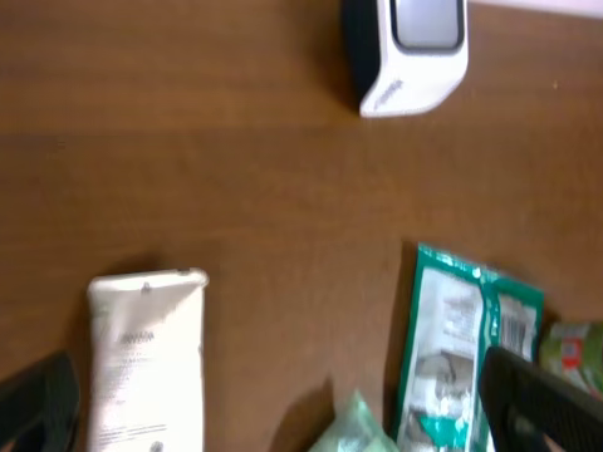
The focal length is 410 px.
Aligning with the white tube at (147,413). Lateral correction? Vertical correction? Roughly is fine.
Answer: 8 cm left and 13 cm down.
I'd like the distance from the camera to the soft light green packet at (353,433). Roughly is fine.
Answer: That's 28 cm.
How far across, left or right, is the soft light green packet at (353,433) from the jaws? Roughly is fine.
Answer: Roughly 5 cm right for the soft light green packet at (353,433).
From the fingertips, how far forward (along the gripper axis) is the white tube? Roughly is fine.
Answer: Roughly 9 cm ahead of the tips.
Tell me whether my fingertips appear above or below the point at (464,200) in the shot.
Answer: In the shot, the fingertips are below the point at (464,200).
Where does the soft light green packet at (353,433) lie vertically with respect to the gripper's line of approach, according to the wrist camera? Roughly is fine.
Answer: Should be 18 cm down.
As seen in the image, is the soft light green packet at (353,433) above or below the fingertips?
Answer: The soft light green packet at (353,433) appears below the fingertips in the image.
